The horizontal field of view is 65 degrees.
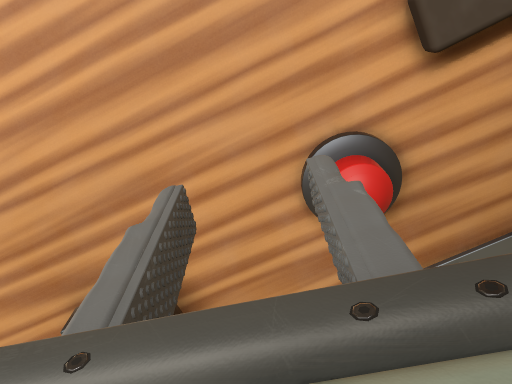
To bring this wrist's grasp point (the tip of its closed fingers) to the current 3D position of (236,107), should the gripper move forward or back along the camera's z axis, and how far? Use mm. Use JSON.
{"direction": "forward", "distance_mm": 232}

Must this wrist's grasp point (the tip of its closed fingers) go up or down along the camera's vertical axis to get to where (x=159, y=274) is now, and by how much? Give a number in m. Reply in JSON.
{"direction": "down", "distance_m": 0.025}

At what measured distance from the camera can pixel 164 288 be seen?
13.1 cm

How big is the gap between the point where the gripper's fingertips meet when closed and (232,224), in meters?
0.287

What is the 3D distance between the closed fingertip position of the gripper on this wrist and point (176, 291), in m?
0.061

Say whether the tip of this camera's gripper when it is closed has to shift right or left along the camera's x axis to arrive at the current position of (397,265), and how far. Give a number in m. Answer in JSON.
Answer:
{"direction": "right", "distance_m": 0.036}

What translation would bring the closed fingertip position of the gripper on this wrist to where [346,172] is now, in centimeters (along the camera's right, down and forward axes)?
(9.2, -2.0, 20.9)

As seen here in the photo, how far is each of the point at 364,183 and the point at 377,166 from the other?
0.024m

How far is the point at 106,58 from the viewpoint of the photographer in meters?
0.398

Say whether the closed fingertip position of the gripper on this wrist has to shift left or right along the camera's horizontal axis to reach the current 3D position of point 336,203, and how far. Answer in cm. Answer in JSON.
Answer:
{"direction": "right", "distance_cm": 2.9}

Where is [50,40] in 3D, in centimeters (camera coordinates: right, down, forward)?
(-20.1, -14.8, 39.2)

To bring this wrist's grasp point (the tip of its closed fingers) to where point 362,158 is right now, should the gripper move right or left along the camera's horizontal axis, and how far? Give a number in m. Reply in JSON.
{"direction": "right", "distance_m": 0.112}

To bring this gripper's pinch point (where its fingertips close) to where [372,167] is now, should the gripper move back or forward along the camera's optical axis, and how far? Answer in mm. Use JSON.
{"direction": "forward", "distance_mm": 208}

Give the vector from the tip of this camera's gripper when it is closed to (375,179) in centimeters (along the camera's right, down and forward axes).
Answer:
(12.0, -1.3, 20.5)

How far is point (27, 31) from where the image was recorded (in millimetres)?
388

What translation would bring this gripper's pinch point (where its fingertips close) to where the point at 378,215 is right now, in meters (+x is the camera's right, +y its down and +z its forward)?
(0.039, 0.006, -0.069)

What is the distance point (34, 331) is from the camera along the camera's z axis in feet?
1.727

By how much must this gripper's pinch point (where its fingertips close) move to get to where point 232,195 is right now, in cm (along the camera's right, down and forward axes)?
(-2.4, 0.3, 27.0)

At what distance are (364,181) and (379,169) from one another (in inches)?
0.86

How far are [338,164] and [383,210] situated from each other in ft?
0.215
